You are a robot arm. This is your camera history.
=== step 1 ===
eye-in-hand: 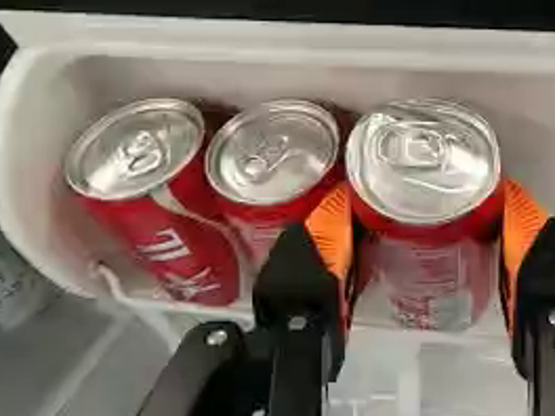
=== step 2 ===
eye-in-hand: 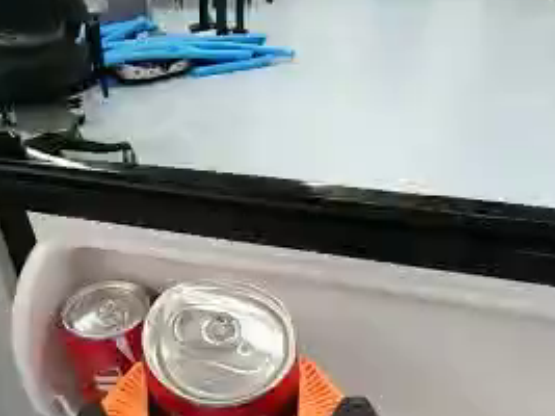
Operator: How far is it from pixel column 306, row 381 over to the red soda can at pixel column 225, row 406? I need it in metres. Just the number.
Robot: 0.030
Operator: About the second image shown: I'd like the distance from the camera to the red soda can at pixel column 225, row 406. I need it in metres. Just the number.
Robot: 0.158
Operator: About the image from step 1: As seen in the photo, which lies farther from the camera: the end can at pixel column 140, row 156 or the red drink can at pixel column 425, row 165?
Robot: end can
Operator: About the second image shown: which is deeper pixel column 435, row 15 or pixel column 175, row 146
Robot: pixel column 435, row 15
